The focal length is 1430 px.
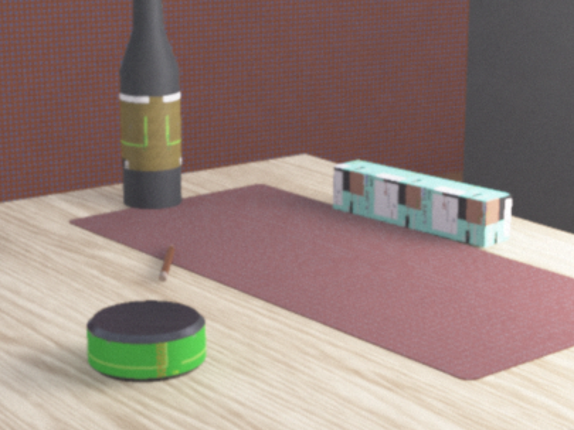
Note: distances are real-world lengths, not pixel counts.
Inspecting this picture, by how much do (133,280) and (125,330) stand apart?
0.738 feet

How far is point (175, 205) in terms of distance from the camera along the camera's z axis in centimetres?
145.5

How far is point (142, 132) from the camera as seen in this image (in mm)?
1423

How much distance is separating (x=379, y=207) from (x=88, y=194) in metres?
0.319

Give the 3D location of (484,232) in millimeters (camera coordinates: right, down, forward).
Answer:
(181, 16, 1310)

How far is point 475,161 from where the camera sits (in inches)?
72.83

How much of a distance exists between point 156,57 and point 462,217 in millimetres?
343

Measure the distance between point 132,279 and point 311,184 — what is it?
37.3 centimetres

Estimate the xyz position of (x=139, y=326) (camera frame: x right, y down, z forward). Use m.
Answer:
(-0.104, 0.078, 1.007)

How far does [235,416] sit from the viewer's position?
0.940 meters

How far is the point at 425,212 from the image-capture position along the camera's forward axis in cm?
135.7

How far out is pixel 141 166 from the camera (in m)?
1.433

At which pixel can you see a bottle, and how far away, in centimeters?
(149, 105), 141.5 centimeters

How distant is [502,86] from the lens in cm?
178.9

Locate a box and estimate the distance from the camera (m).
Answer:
(423, 202), 1.357 m

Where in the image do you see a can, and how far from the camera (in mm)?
(146, 341), 986 mm

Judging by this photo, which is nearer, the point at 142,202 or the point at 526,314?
the point at 526,314

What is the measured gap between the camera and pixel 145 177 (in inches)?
56.49
